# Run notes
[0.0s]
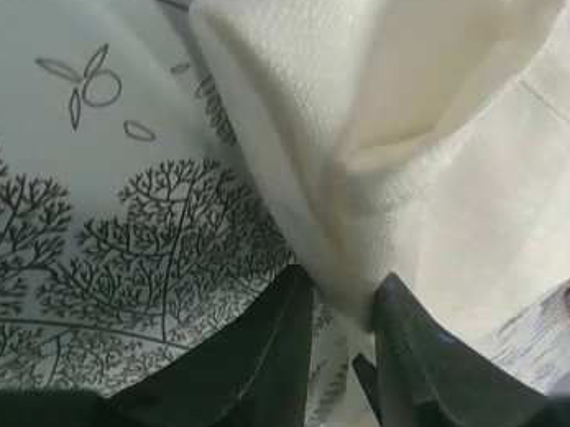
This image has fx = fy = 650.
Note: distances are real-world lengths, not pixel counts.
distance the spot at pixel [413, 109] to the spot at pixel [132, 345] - 7.7 cm.
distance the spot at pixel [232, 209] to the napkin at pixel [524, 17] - 7.7 cm.
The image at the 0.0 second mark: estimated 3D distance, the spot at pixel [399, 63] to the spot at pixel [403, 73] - 0.3 cm.
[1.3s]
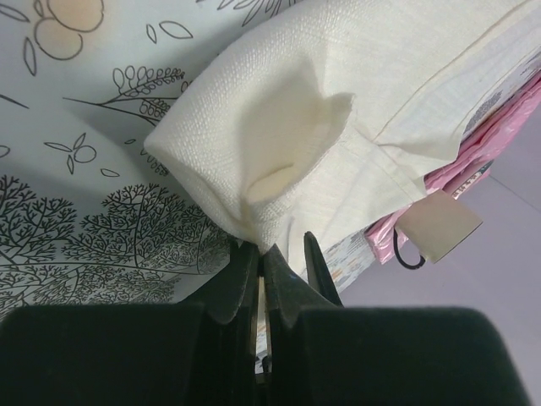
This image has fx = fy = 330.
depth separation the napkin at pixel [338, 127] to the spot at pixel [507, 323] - 63.9 cm.
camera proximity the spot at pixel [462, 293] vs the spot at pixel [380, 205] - The spot at pixel [380, 205].
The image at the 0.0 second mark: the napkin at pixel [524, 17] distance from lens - 13.7 cm.
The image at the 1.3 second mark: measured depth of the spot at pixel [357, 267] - 70.1 cm.
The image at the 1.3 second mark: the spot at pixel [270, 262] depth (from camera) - 11.0 cm.
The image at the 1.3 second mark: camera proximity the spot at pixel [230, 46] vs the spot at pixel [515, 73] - The spot at pixel [230, 46].
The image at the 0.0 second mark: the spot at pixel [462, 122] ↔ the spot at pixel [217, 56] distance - 6.1 cm.
